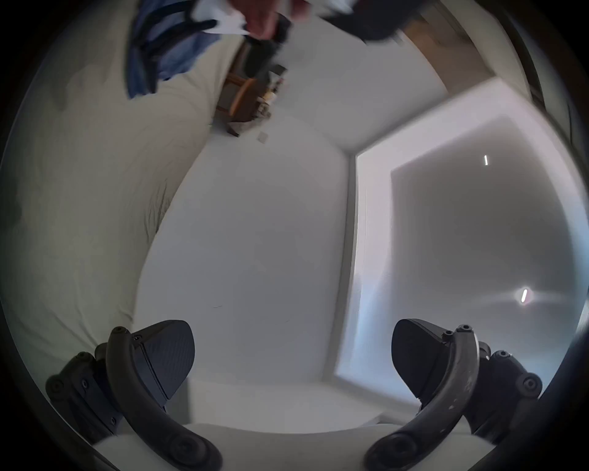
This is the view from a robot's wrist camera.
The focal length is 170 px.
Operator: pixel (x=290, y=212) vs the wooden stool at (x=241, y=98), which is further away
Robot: Pixel (x=290, y=212)
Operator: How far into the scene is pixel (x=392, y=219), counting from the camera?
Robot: Roughly 6.3 ft
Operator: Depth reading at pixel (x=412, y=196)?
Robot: Roughly 5.8 ft
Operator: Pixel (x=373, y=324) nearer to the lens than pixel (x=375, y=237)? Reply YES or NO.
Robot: YES
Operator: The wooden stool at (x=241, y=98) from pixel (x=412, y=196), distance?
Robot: Roughly 6.9 ft
